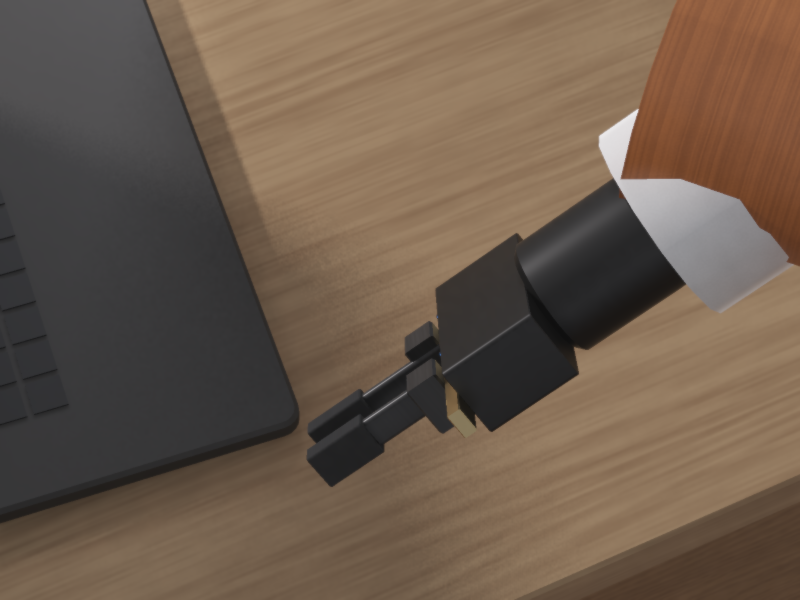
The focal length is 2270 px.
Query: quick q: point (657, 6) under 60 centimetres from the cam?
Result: No.
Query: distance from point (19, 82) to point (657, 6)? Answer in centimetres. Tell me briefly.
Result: Estimated: 32.2 centimetres.
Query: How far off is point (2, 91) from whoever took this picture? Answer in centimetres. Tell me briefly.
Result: That's 110.6 centimetres.
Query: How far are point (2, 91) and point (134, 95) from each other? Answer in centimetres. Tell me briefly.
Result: It's about 6.4 centimetres.
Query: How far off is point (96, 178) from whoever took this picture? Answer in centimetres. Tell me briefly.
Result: Maybe 108.0 centimetres.
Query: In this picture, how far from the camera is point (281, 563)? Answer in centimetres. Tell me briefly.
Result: I'd say 99.1 centimetres.
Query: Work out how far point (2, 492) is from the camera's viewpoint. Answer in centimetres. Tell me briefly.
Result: 99.4 centimetres, roughly.
